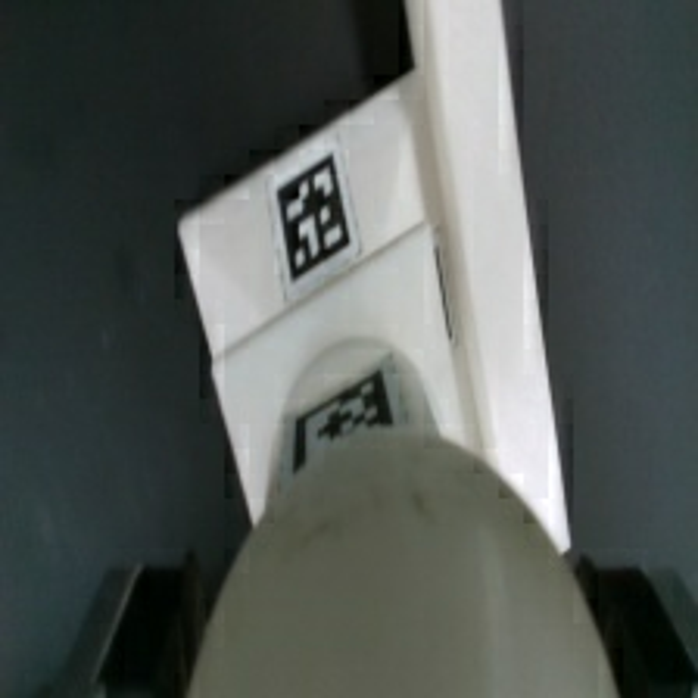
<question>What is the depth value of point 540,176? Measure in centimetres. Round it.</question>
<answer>Approx. 18 cm</answer>
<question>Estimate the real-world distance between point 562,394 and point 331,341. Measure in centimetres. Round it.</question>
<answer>Approx. 12 cm</answer>
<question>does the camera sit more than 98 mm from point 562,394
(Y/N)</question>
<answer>Y</answer>
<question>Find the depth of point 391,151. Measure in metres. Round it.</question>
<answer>Approx. 0.16 m</answer>
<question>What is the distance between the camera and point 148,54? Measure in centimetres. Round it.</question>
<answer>Approx. 16 cm</answer>
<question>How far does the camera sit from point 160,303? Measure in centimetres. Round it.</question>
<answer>Approx. 18 cm</answer>
